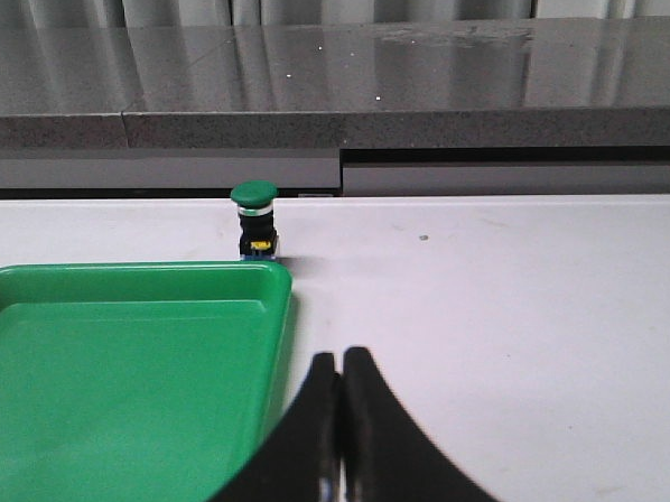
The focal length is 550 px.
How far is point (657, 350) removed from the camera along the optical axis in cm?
37.9

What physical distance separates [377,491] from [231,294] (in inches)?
15.18

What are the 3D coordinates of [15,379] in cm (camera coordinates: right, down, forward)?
(-21.4, 8.6, 37.5)

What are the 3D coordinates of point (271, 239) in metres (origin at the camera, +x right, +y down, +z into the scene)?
(-0.053, -0.010, 0.458)

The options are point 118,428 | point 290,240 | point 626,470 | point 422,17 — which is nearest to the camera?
point 626,470

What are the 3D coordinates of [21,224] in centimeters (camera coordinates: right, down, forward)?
(-32.2, -2.7, 57.3)

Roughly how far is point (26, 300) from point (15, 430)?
5.65 inches

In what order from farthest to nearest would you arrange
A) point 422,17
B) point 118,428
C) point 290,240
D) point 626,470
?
point 422,17 > point 290,240 > point 118,428 > point 626,470

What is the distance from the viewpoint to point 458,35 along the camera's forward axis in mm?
917

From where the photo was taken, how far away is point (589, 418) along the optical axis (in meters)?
0.330

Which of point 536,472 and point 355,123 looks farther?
point 355,123

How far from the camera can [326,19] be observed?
114.4cm

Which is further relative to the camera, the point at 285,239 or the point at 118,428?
the point at 285,239

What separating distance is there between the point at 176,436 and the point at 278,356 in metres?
0.076

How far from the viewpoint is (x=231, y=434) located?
0.327m

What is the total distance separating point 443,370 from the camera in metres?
0.369

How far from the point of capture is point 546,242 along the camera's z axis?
1.668 feet

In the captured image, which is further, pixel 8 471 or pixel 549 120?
pixel 549 120

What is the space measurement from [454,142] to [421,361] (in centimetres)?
26.9

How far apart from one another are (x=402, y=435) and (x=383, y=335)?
0.324 m

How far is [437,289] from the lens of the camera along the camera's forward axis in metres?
0.449

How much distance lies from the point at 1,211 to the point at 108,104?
0.163 metres

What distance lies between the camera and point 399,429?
82 millimetres
